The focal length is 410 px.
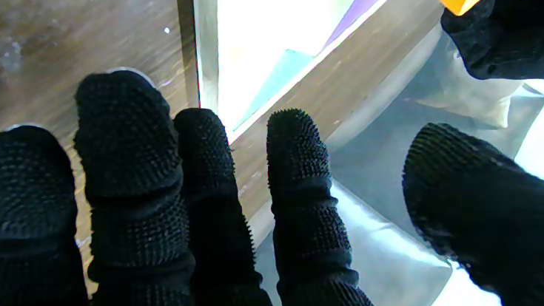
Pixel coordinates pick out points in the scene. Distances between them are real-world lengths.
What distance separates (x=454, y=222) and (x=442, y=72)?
0.688 m

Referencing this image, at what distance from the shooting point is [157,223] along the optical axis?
0.233ft

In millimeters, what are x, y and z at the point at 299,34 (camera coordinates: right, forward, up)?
(12, 195, 56)

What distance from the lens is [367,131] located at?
597 millimetres

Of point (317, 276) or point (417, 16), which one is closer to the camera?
point (317, 276)

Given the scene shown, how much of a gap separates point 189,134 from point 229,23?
0.048m

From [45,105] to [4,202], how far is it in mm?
46

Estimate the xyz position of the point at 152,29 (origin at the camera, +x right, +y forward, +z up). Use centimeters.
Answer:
(-3.6, 11.8, 3.8)

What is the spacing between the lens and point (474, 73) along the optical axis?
0.234 metres

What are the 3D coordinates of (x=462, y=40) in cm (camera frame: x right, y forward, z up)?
(9.9, 22.9, 6.0)

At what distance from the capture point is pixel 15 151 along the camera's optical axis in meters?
0.062

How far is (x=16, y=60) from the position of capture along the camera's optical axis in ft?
0.276

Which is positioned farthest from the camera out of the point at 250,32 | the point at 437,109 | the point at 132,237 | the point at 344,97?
the point at 437,109

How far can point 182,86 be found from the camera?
15.4 centimetres

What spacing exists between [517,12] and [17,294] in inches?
9.83

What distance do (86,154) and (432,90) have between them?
2.230ft

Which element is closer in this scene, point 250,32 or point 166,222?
point 166,222

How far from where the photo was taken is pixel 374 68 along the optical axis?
1.598ft

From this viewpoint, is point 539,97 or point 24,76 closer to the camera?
point 24,76

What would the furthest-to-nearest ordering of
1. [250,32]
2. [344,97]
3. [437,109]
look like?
1. [437,109]
2. [344,97]
3. [250,32]

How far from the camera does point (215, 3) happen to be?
0.122 meters

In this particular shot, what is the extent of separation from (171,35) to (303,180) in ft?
0.206

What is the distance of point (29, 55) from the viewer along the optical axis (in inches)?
3.40
